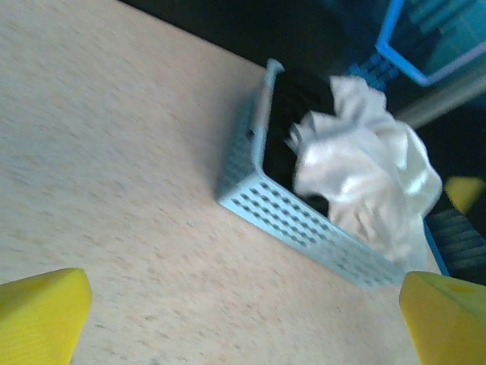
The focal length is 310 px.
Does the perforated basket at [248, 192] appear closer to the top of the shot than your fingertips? yes
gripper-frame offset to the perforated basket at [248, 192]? right: 4 mm / down: 93 mm / forward: 211 mm
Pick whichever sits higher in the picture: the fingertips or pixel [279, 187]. pixel [279, 187]
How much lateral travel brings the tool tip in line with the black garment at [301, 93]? right: 70 mm
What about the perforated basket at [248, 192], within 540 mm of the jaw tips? yes
